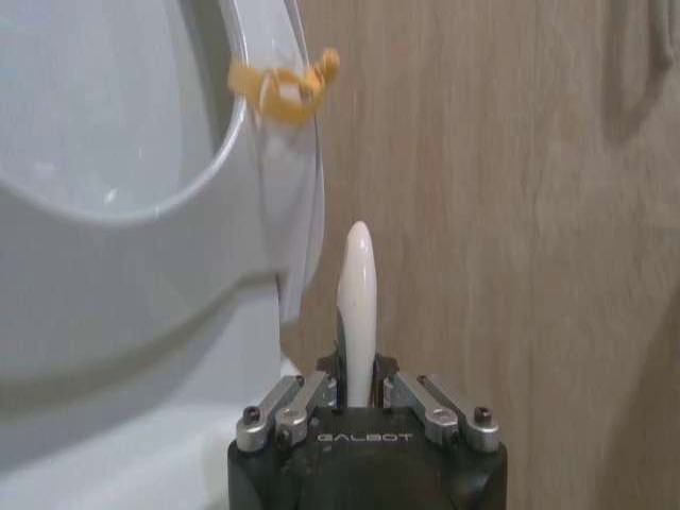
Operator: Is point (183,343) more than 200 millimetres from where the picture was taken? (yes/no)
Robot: yes
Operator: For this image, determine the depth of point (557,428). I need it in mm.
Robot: Approximately 456 millimetres.
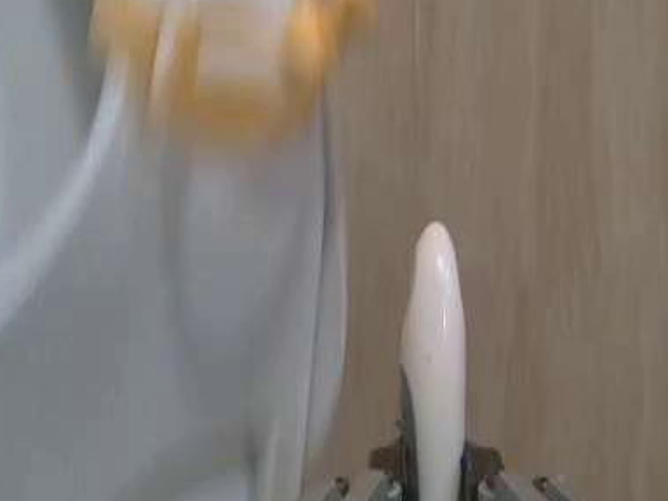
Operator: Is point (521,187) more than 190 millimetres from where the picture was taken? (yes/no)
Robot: yes
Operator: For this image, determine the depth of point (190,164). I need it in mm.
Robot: Approximately 202 millimetres.
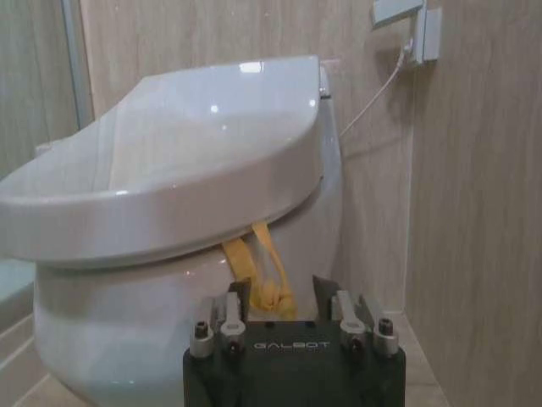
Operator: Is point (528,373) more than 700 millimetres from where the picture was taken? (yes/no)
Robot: no
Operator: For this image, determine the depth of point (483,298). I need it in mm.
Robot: Approximately 430 millimetres.
